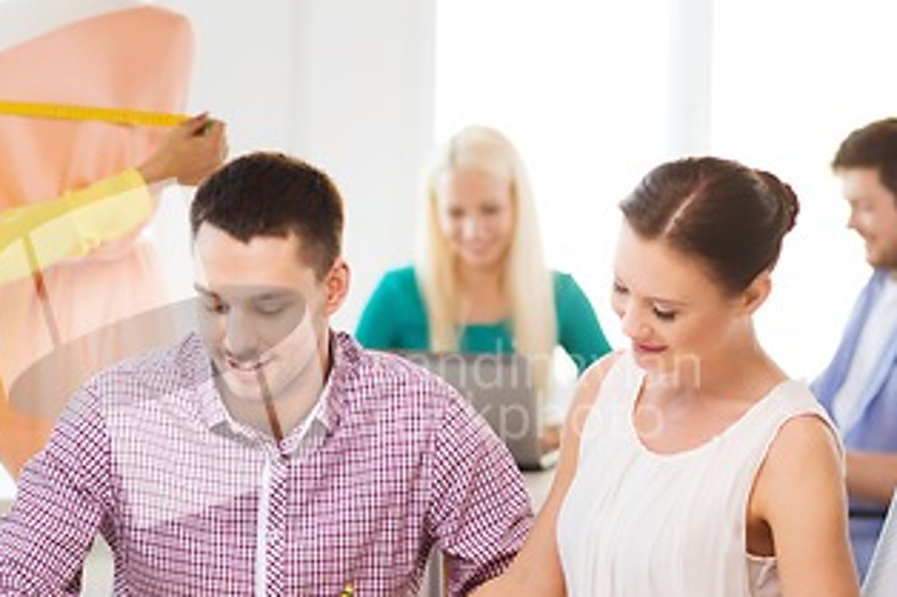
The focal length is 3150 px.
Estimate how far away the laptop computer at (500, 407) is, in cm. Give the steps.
Opposite edges: (415, 352), (539, 471)
Real size ≈ 23.5 cm
Apparent size = √((539 - 415)² + (471 - 352)²) = 172 px
Distance from the camera = focal length · real size / apparent size = 3150 · 23.5 / 172 = 430.4 cm
